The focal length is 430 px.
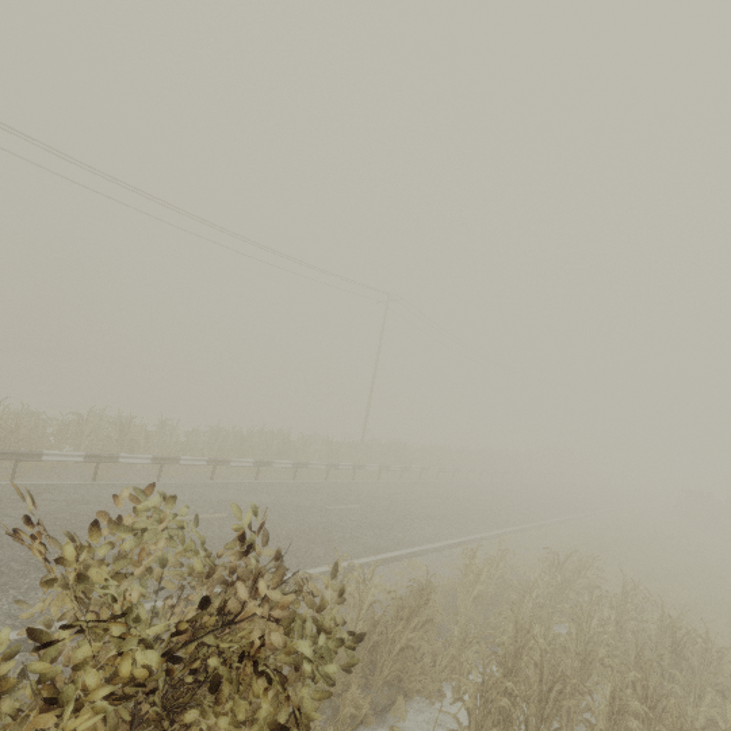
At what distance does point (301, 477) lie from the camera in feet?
67.6

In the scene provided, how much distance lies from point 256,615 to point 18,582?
6.90m

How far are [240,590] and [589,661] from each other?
7.70 metres

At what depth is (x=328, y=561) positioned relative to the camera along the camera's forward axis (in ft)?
36.8

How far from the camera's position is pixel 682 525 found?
2982 centimetres

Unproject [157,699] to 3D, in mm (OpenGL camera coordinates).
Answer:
(-1586, -2565, -3256)

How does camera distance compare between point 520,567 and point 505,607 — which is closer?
point 505,607

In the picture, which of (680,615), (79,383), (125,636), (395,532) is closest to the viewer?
(125,636)

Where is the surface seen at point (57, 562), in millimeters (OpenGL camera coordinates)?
(-2234, -1446, -3182)

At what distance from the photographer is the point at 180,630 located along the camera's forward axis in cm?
288

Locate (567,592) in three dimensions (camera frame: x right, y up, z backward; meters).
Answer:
(5.14, -5.78, -10.46)

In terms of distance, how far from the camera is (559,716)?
23.5ft

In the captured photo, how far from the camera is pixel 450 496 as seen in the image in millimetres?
22838

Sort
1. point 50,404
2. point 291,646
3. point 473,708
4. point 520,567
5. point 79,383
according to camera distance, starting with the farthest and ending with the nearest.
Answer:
1. point 79,383
2. point 50,404
3. point 520,567
4. point 473,708
5. point 291,646

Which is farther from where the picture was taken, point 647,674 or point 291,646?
point 647,674

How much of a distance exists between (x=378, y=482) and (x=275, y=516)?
9.99 m

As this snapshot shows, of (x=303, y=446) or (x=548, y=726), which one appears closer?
(x=548, y=726)
